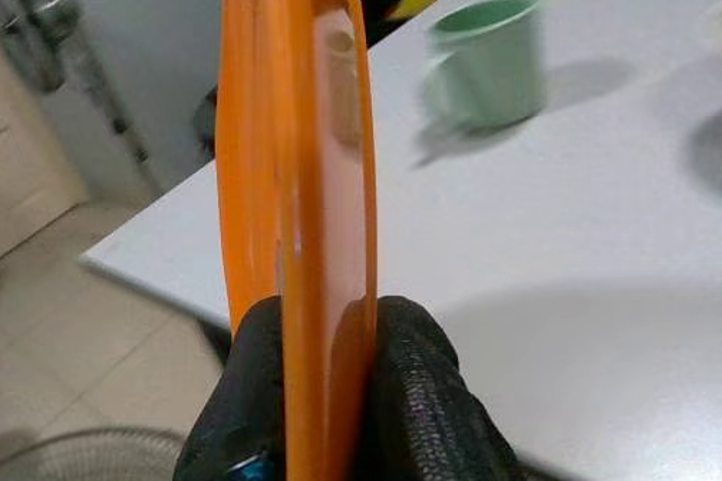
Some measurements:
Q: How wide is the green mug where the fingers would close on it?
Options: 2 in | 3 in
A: 3 in
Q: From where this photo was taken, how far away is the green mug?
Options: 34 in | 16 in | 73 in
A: 16 in
